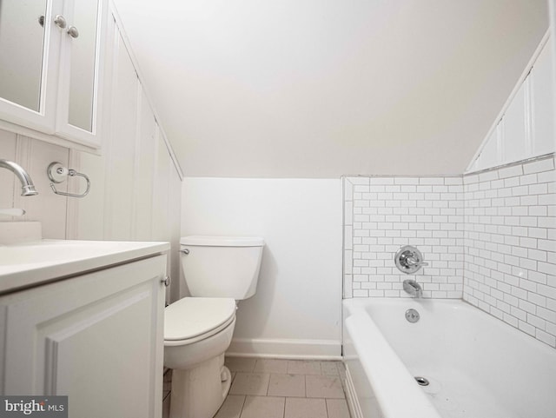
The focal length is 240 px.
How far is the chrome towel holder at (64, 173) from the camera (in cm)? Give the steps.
Opposite edges: (46, 171), (89, 191)
Real size ≈ 16.7 cm
Size in pixels = √((89 − 46)² + (191 − 171)²) = 47 px
Depth = focal length × real size / size in pixels = 240 × 16.7 / 47 = 85.3 cm
